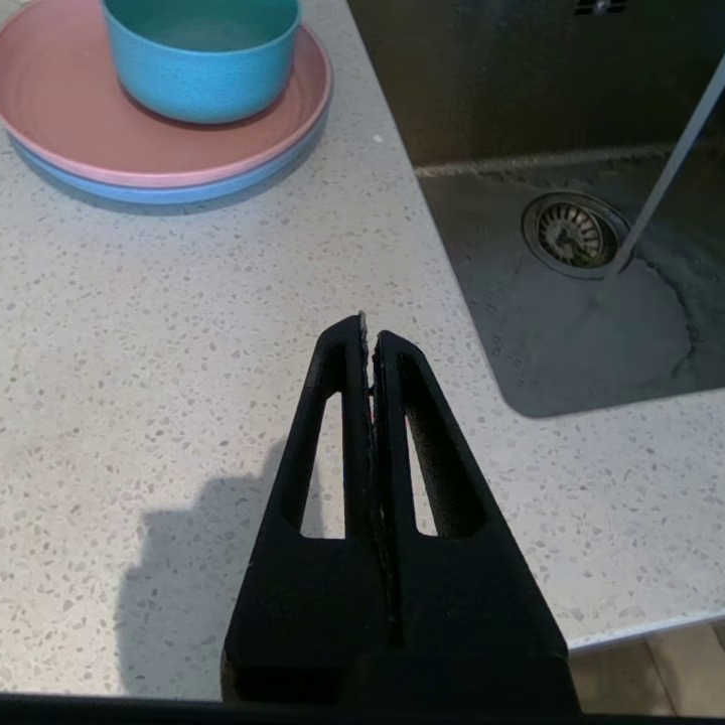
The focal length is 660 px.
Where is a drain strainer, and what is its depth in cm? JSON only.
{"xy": [573, 228], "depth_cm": 65.7}
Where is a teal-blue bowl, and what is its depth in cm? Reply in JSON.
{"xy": [214, 87], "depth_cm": 33.8}
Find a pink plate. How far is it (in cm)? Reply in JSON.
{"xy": [67, 112], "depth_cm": 35.8}
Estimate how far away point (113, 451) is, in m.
0.265
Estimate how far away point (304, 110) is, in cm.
36.5
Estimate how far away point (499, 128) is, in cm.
66.3
